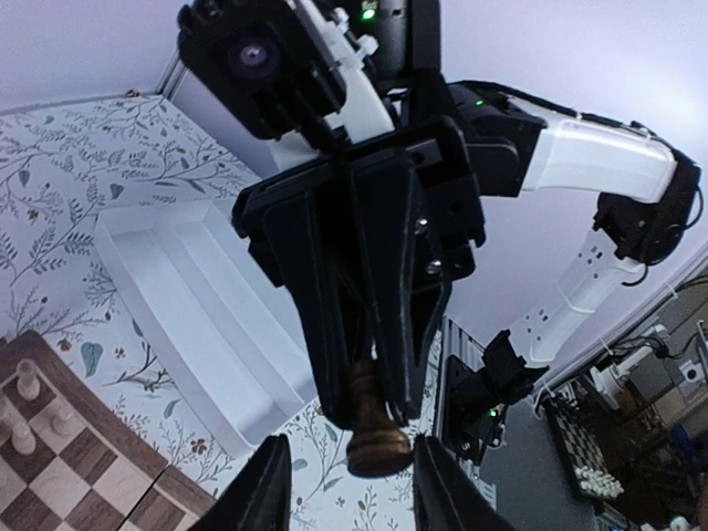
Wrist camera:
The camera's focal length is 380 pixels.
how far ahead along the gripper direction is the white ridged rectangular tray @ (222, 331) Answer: Roughly 22.9 centimetres ahead of the tips.
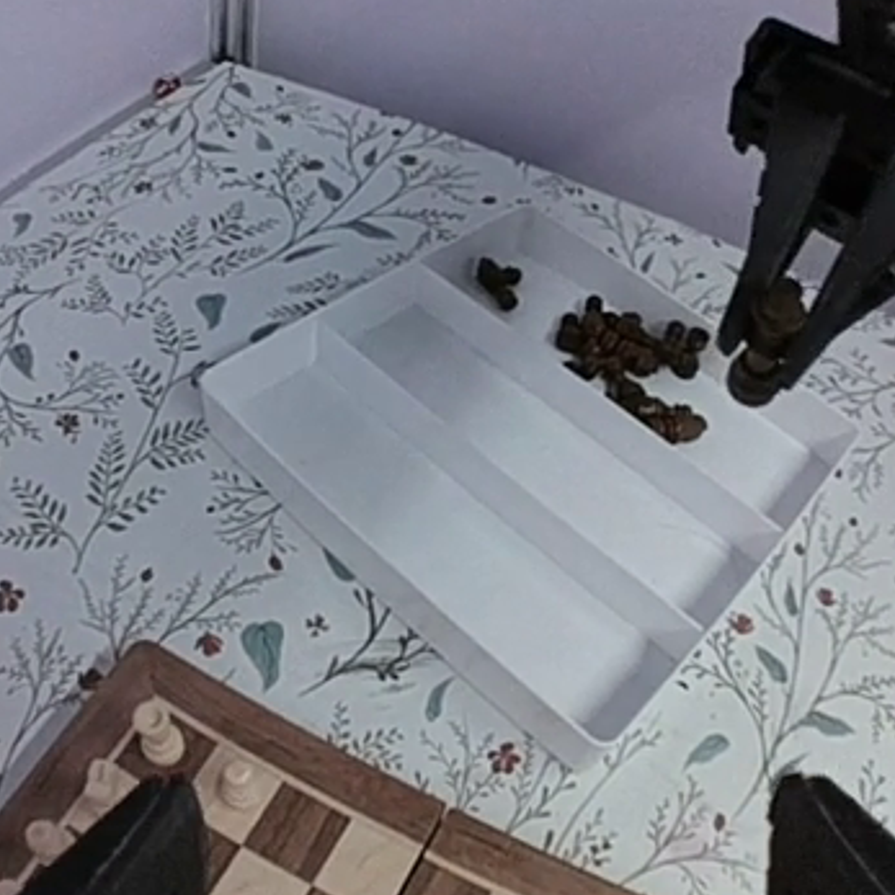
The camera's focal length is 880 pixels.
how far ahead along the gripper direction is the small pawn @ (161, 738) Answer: Roughly 14.1 centimetres ahead of the tips.
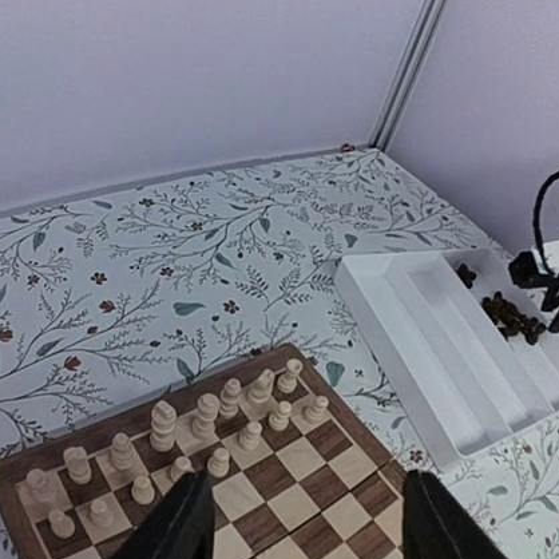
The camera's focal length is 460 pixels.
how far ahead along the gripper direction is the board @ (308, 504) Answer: Roughly 13.6 centimetres ahead of the tips.
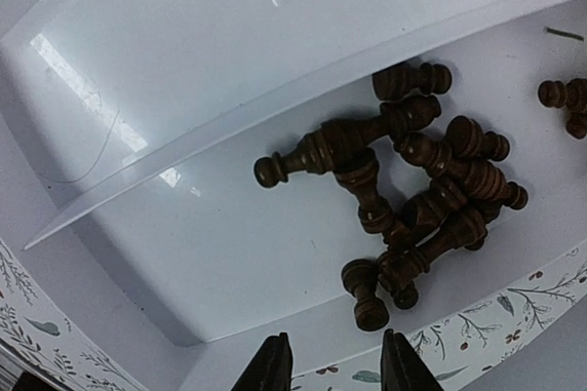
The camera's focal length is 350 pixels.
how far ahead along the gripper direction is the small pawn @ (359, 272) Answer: Roughly 5.3 centimetres ahead of the tips.
